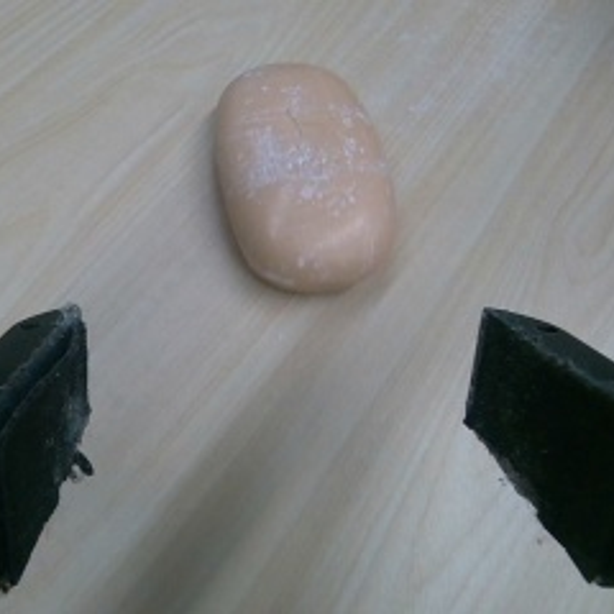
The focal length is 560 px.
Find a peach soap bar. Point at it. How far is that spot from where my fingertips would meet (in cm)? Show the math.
Where the fingertips would meet: pixel (277, 344), depth ≈ 11.4 cm
Peach soap bar: pixel (303, 175), depth ≈ 18.0 cm
Forward = object depth − fingertip depth = 18.0 − 11.4 = 6.6 cm
Right of the fingertips ≈ 1.4 cm
Down from the fingertips ≈ -5.0 cm
Straight-line distance = √(forward² + right² + down²) = √(6.6² + 1.4² + (-5.0)²) = 8.4 cm
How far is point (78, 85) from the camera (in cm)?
22.7
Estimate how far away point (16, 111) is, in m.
0.220
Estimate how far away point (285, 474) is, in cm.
16.7
